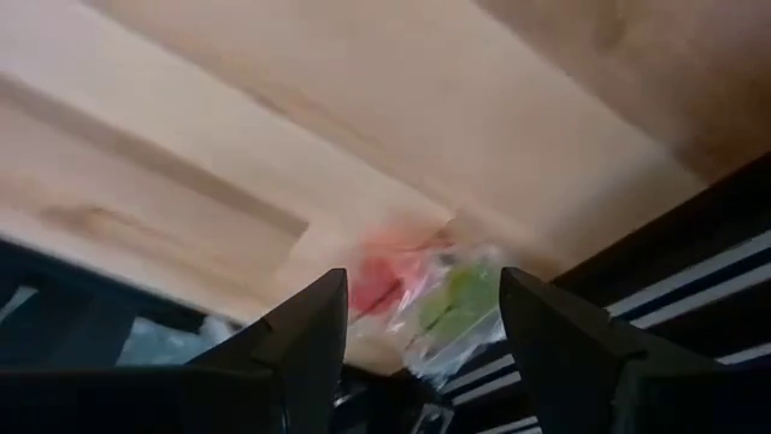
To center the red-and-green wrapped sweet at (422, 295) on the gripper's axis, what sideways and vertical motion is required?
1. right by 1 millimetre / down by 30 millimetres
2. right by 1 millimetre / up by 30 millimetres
1.
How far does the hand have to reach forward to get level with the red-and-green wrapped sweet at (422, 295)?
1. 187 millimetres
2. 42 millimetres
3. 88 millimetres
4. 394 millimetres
2.
